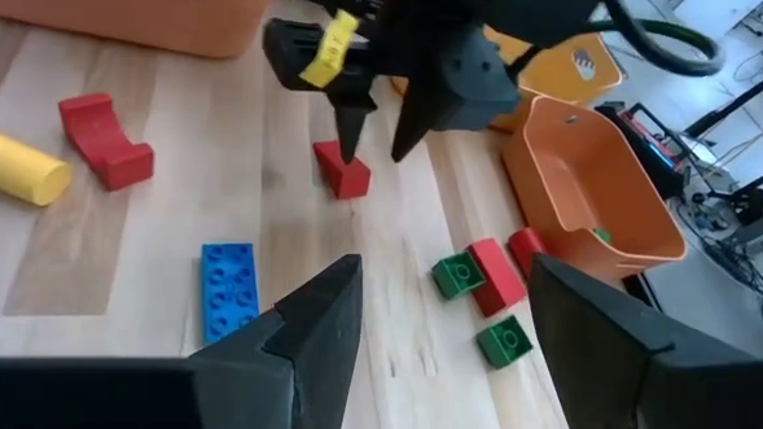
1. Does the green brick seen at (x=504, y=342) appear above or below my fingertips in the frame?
below
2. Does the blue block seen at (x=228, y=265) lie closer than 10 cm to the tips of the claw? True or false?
false
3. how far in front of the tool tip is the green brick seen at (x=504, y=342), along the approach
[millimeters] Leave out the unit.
177
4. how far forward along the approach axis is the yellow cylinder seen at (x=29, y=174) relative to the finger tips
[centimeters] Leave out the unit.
13.5
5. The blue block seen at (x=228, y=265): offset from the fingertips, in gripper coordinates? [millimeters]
left: 126, down: 79 and forward: 145
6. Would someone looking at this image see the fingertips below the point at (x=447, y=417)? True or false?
false
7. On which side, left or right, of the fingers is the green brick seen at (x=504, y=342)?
right
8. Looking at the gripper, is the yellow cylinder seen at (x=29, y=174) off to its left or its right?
left
